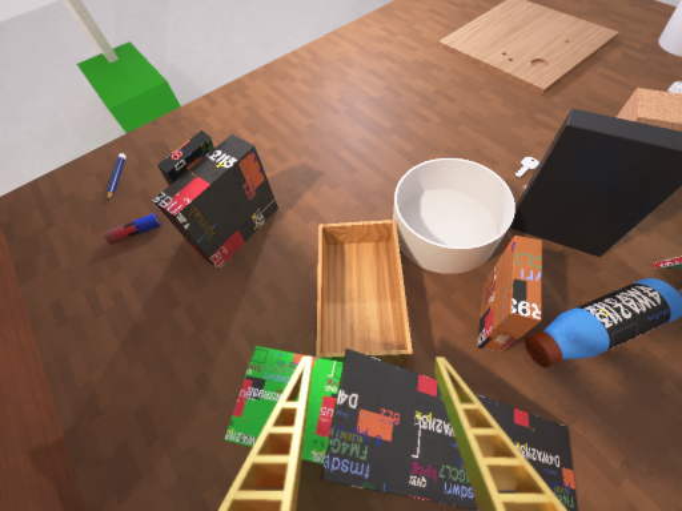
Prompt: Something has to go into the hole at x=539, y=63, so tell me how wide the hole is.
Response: around 2.8 centimetres

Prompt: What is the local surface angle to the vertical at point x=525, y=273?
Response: around 90 degrees

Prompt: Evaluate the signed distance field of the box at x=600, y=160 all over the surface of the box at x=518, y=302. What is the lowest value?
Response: around 8.1 centimetres

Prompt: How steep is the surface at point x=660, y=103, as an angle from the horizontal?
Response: around 0 degrees

